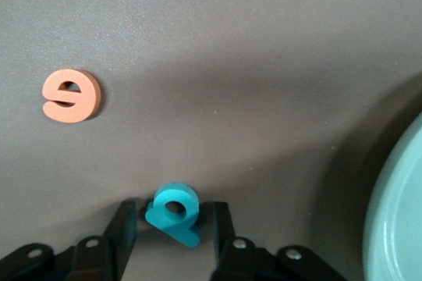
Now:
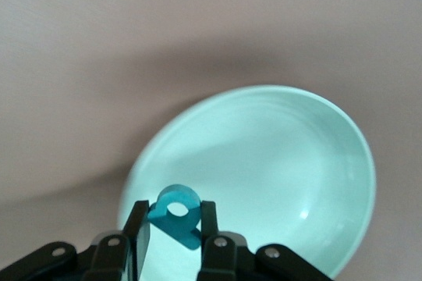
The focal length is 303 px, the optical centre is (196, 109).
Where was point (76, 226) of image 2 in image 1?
hidden
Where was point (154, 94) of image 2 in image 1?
[392, 61]
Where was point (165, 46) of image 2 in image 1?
out of view
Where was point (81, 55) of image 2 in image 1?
[296, 11]
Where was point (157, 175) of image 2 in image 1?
[407, 177]
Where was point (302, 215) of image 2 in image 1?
out of view
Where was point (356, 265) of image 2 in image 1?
out of view
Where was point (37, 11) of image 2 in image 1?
out of view
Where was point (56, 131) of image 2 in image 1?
[260, 120]
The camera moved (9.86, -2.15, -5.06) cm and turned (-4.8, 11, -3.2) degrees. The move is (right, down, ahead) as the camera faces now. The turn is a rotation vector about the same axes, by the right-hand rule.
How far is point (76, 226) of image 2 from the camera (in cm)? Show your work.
Same point in image 1: hidden, so can't triangulate
Depth by eye ≈ 22.5 cm
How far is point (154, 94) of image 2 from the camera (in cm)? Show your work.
Same point in image 1: (392, 61)
Lens distortion: small
Corrected for the turn = (392, 61) rotated by (4.8, -11, 3.2) degrees = (323, 49)
Disparity in x = 323 - 154 = 169 px
Pixels from centre = 323 - 196 = 127 px
Depth = (focal length * move right - pixels from centre * move ahead) / disparity = (303 * 9.86 - 127 * (-5.06)) / 169 = (2987.58 - (-642.62)) / 169 = 3630.2 / 169 = 21.5 cm
